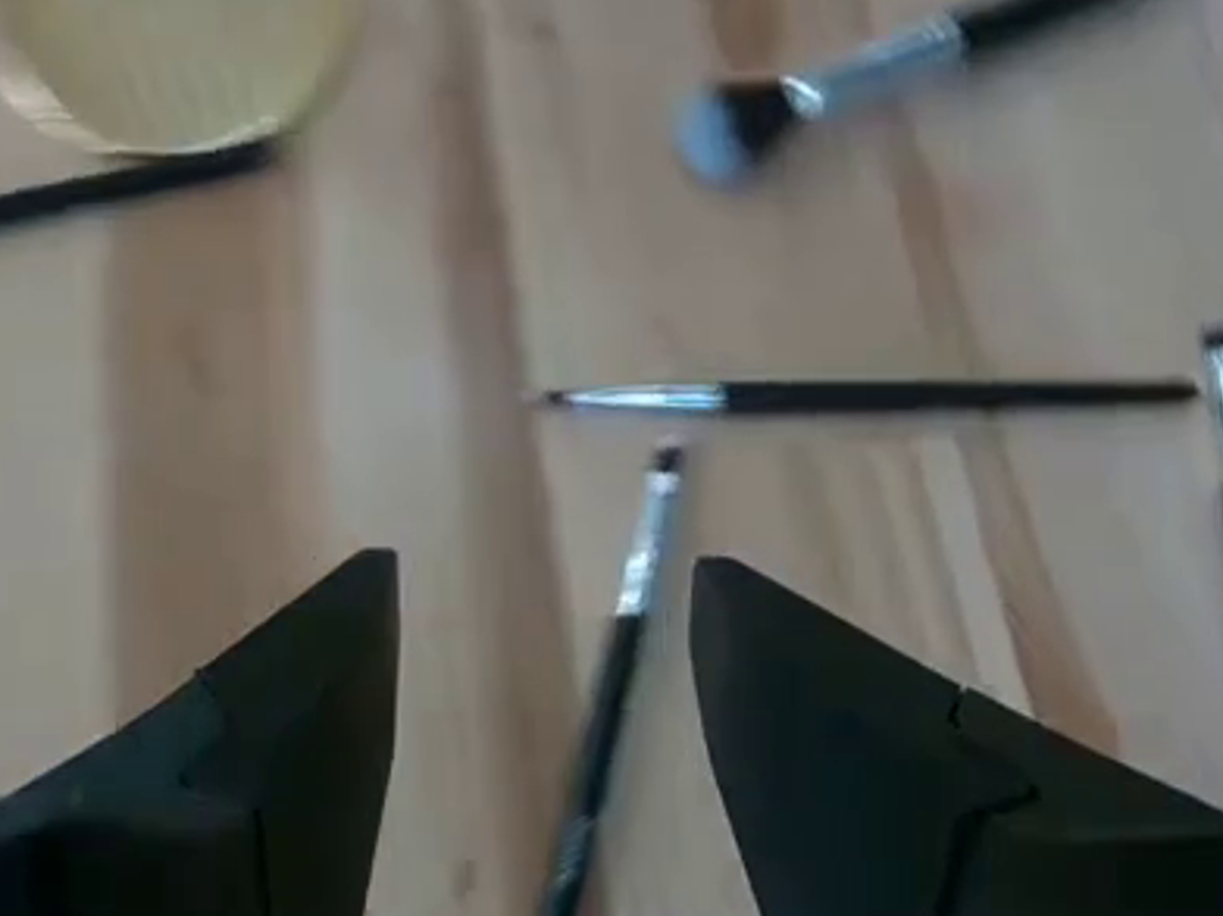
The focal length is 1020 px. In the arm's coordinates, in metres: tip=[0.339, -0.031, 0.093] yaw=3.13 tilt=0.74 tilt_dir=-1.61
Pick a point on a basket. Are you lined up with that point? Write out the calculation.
Basket: pixel (170, 10)
Spot straight below the gripper: (519, 710)
Gap right in the image ≈ -0.078 m
Gap up in the image ≈ 0.152 m
Image right, in the arm's axes = (cos(yaw), sin(yaw)) = (cos(3.13), sin(3.13)) = (-1.000, 0.012)
Image up, in the arm's axes = (-sin(yaw), cos(yaw)) = (-0.012, -1.000)
Move = gap right · image right + gap up · image up = -0.078 · (-1.000, 0.012) + 0.152 · (-0.012, -1.000) = (0.076, -0.153) m
New position = tip + move = (0.339, -0.031) + (0.076, -0.153) = (0.415, -0.184) m
Length of the move = √(0.076² + (-0.153)²) = 0.171 m
Lined up (within 0.02 m)? 0.171 ≥ 0.02, so no
